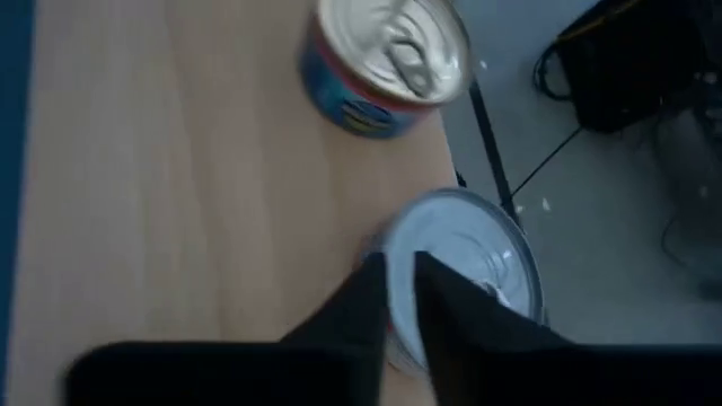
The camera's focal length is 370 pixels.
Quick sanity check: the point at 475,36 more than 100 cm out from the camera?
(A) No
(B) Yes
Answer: (B) Yes
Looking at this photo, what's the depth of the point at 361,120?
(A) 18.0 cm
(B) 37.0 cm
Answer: (A) 18.0 cm
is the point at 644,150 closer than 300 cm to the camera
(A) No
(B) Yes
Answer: (B) Yes
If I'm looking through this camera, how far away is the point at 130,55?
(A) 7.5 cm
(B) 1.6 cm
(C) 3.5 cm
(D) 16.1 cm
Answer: (D) 16.1 cm
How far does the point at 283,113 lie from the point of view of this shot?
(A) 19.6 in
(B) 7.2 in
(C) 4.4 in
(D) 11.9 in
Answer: (B) 7.2 in
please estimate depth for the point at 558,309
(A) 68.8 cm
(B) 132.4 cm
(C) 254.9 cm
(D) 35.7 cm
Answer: (B) 132.4 cm
